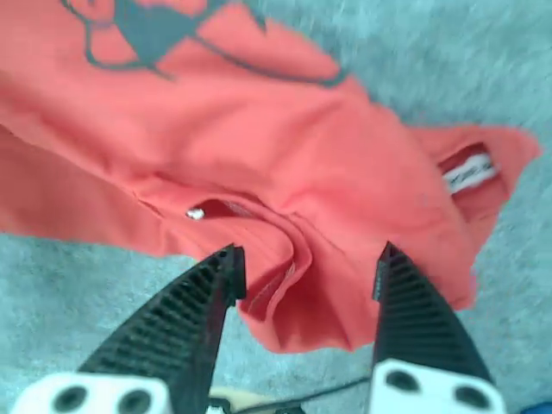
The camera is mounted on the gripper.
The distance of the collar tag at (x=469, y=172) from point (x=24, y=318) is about 28 cm.
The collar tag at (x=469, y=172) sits 18 cm from the camera.
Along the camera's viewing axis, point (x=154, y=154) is 18 cm out.
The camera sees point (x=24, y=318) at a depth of 26 cm.
